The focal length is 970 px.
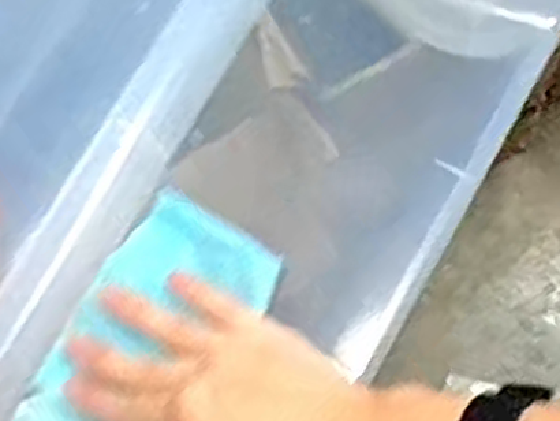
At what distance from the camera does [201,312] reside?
48.1cm

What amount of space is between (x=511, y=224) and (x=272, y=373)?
0.43m

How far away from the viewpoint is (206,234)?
1.628 ft

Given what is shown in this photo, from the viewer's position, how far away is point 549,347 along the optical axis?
30.62 inches

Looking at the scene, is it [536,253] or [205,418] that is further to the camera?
[536,253]

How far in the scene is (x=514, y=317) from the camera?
2.581 ft

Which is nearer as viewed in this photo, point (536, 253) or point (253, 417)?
point (253, 417)

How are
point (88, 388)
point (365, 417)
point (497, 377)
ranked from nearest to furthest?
point (365, 417), point (88, 388), point (497, 377)

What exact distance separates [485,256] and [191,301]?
386 mm

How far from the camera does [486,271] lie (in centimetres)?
80.1

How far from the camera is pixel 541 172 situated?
0.83 metres

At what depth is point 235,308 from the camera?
477 millimetres

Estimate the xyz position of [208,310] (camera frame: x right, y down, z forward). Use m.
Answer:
(-0.036, 0.050, 0.480)

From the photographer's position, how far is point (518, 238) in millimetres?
815

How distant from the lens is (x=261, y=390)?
0.42 meters

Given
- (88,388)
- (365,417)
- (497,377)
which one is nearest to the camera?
(365,417)

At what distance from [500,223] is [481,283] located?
0.187ft

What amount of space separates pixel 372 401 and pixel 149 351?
0.12 meters

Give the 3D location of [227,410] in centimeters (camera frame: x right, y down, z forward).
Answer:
(-2.3, 8.6, 41.5)

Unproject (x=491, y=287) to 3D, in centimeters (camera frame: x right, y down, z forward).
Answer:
(17.2, 6.3, 79.6)

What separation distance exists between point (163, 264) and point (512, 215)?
41.2cm

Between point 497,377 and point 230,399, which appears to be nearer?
point 230,399

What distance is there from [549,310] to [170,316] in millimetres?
411
